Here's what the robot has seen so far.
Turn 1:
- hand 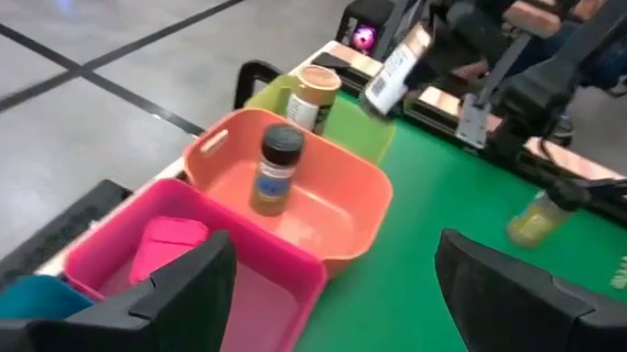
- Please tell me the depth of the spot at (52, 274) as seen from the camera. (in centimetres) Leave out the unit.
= 28.4
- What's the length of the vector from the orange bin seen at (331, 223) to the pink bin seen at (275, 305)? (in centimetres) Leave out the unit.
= 13.0
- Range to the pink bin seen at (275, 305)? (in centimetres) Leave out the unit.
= 35.1
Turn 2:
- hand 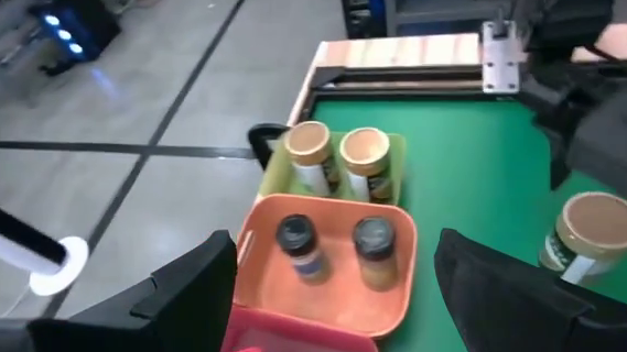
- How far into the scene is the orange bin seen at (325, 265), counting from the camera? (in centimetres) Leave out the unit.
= 43.4
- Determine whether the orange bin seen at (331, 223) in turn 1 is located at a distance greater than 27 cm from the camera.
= Yes
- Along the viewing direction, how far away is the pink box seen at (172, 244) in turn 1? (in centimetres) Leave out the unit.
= 27.7
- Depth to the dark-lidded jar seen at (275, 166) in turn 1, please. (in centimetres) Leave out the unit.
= 36.8
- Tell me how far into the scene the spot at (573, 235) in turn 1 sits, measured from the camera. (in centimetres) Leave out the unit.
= 55.9
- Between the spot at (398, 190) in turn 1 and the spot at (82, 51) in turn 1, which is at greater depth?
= spot at (82, 51) in turn 1
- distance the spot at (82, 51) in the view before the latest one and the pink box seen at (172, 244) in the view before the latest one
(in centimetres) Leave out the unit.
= 216.7
